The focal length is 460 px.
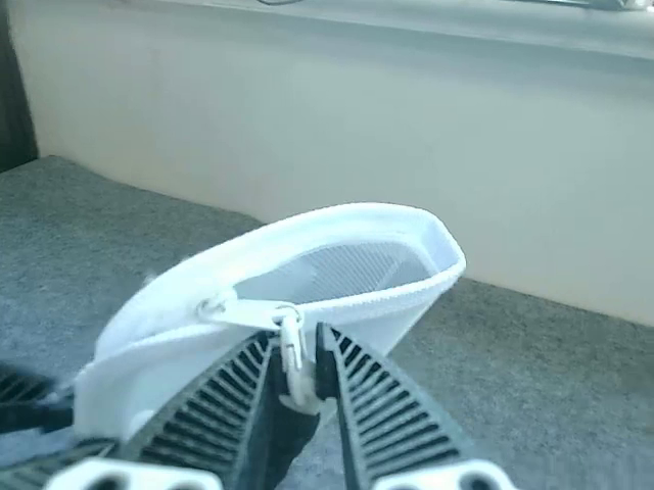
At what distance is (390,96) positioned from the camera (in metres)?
0.437

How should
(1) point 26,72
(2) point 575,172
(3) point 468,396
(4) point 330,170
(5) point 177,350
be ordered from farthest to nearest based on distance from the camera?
1. (1) point 26,72
2. (4) point 330,170
3. (2) point 575,172
4. (3) point 468,396
5. (5) point 177,350

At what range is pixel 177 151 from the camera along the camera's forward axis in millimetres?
556

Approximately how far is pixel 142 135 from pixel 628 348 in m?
0.566

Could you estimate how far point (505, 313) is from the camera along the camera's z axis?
0.437m

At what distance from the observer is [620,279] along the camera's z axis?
45.0 centimetres

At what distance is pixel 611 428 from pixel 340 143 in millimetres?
341

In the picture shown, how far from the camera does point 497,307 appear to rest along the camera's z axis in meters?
0.444

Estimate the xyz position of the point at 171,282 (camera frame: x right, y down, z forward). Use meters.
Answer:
(-0.054, 0.012, 0.146)

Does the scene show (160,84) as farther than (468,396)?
Yes

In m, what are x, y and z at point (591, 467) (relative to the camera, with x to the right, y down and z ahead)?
(0.168, 0.148, 0.308)

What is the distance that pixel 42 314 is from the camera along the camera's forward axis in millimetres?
397

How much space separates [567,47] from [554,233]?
6.64 inches

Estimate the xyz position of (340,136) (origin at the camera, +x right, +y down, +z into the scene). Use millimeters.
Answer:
(1, -113, 475)

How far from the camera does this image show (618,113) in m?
0.380

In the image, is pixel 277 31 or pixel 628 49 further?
pixel 277 31

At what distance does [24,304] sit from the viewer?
40.6 centimetres

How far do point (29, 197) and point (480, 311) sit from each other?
55.0cm

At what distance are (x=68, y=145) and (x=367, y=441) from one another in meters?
0.675

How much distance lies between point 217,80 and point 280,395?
0.443 meters

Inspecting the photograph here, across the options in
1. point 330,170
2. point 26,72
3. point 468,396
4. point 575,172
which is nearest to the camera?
point 468,396

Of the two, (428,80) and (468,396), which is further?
(428,80)

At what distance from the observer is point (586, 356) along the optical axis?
15.61 inches
